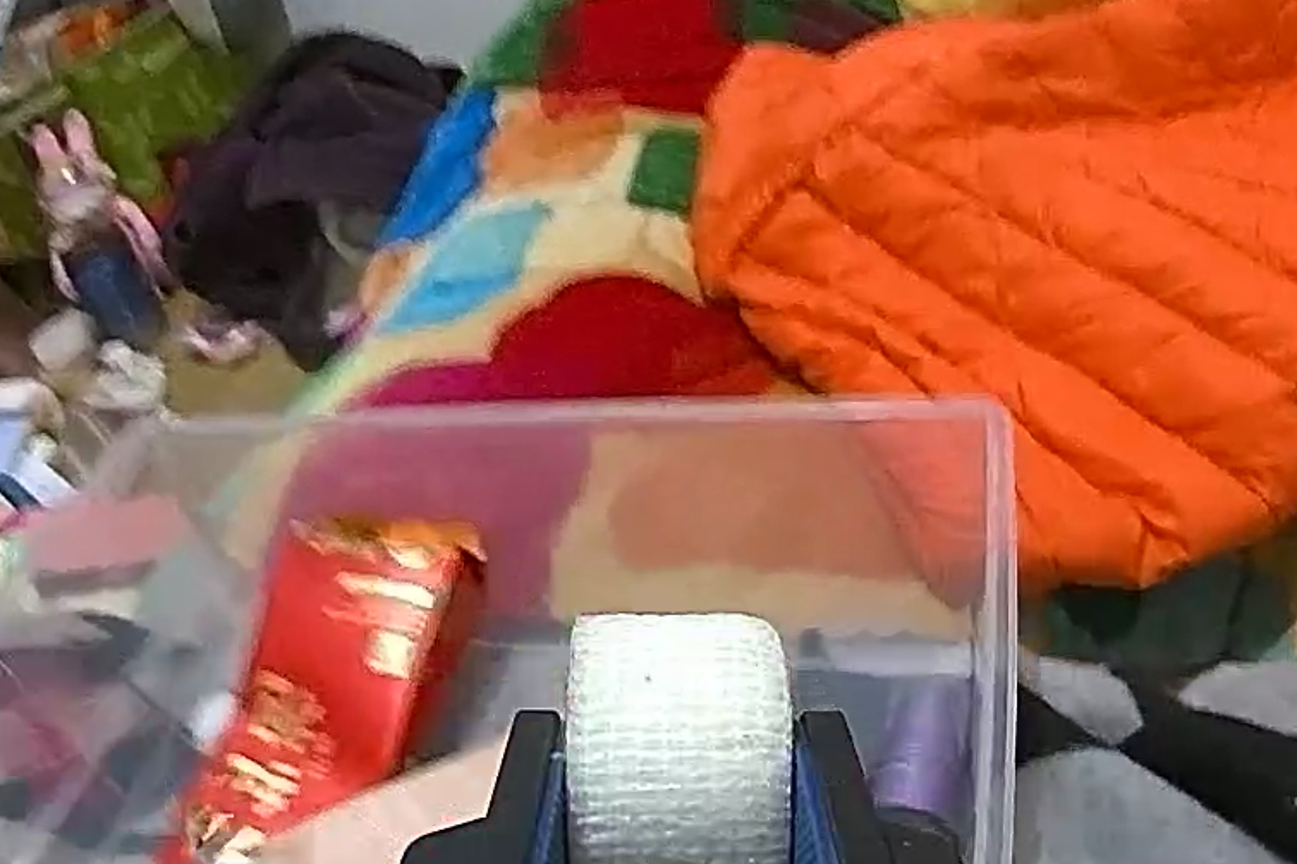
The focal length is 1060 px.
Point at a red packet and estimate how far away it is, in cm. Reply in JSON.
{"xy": [366, 607], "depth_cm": 27.2}
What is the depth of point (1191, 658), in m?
0.425
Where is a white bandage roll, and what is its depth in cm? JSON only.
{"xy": [672, 708], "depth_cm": 11.1}
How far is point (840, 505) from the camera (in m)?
0.259
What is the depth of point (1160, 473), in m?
0.386
